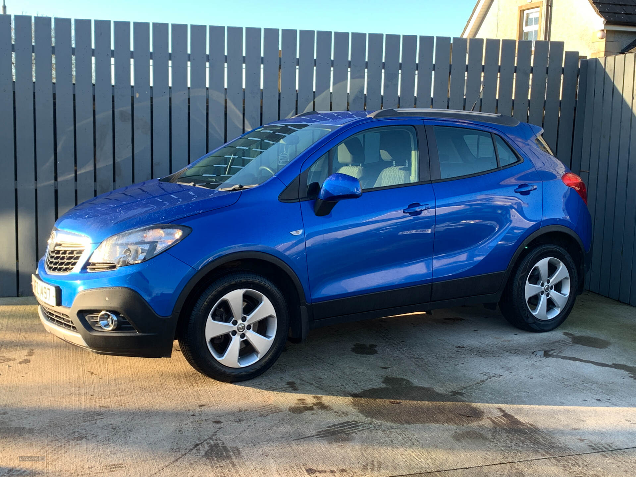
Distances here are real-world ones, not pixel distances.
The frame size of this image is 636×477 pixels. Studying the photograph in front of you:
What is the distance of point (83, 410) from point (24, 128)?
3.76 meters

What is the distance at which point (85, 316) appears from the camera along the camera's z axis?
410 cm

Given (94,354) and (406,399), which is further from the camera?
(94,354)

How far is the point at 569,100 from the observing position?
785 centimetres

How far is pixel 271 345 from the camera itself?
14.8 feet

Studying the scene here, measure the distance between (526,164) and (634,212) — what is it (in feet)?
7.01

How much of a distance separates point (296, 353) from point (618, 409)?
2287mm

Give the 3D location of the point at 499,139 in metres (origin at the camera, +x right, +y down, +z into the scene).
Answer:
(1.51, -0.83, 5.48)

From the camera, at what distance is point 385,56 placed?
24.2ft

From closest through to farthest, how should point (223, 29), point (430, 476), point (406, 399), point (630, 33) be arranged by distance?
point (430, 476) < point (406, 399) < point (223, 29) < point (630, 33)

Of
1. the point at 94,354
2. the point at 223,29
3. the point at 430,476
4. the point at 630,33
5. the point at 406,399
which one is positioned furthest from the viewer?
the point at 630,33

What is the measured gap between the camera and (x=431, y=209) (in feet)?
16.2

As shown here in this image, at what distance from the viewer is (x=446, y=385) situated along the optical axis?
448cm

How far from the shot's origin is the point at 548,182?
5.51 m

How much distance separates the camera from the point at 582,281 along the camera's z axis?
19.4 ft

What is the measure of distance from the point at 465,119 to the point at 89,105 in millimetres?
3840

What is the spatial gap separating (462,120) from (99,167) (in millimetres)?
3770

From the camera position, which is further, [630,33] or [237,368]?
[630,33]

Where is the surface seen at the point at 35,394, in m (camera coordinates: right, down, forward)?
(-1.82, 1.00, 4.24)

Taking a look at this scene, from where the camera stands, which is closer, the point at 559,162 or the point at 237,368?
the point at 237,368

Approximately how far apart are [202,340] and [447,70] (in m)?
4.77

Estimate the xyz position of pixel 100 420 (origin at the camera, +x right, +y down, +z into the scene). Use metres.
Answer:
(-1.27, 1.07, 3.86)

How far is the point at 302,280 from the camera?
14.8ft
